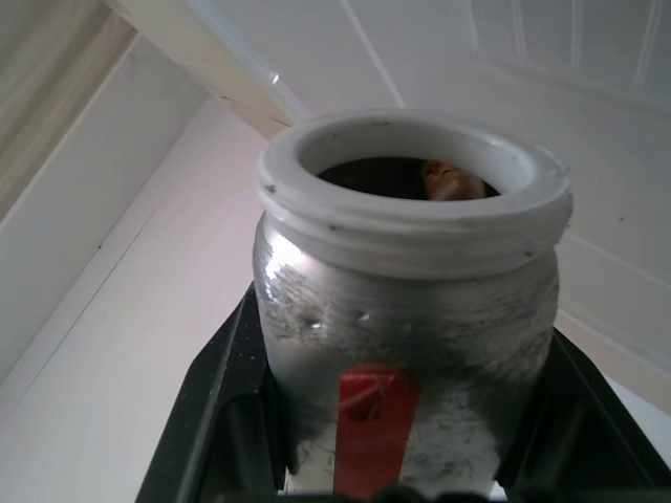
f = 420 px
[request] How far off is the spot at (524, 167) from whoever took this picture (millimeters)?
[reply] Approximately 60 millimeters.
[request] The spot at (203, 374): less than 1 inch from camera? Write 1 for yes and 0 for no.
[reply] 0
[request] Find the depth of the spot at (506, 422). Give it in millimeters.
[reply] Approximately 63 millimeters.
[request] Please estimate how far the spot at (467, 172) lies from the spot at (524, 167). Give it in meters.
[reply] Approximately 0.009 meters.
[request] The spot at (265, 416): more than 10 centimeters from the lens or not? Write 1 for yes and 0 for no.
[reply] 0
